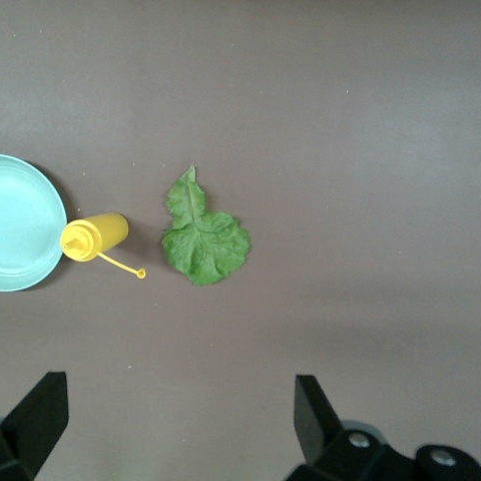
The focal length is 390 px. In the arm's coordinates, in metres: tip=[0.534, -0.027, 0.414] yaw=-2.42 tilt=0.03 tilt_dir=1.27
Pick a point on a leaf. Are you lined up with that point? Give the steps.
Leaf: at (205, 245)
Spot straight below the gripper: (206, 246)
Error right in the image ≈ -0.001 m
Error up in the image ≈ 0.002 m
Image right, in the arm's axes = (cos(yaw), sin(yaw)) = (cos(-2.42), sin(-2.42)) = (-0.751, -0.661)
Image up, in the arm's axes = (-sin(yaw), cos(yaw)) = (0.661, -0.751)
Move = error right * image right + error up * image up = -0.001 * (-0.751, -0.661) + 0.002 * (0.661, -0.751) = (0.002, -0.001) m
Goal = tip + move = (0.534, -0.027) + (0.002, -0.001) = (0.536, -0.028) m
Length of the move = sqrt(0.002^2 + (-0.001)^2) = 0.002 m
Lined up (within 0.02 m)? 0.002 < 0.02, so yes
